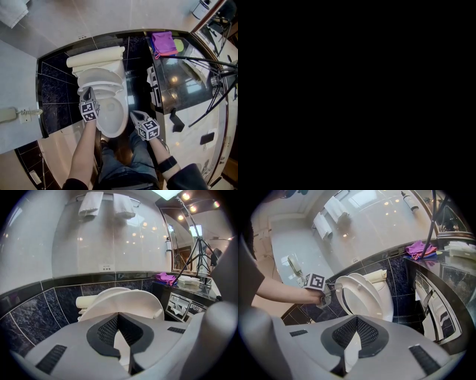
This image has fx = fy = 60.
What's the camera's distance to the surface at (x=358, y=311) (meters)? Roughly is fine. Number only. -> 0.52
Depth reading at the surface at (x=396, y=258) (meters)? Roughly is fine. Number only. -> 0.36
How far does the surface at (x=324, y=271) lie from the point of view of this shot (meters)? Roughly is fine. Number only. -> 0.66
The surface at (x=393, y=272) is how far from the surface at (x=376, y=268) (meters)? Roughly is fine. Number only. -> 0.15
Length of the straight line joining the surface at (x=358, y=311) and the surface at (x=398, y=248) (meters)? Roughly is fine. Number only. -> 0.63
What distance separates the surface at (x=329, y=318) from the surface at (x=324, y=271) (meters)? Roughly is fine. Number only. -> 0.60
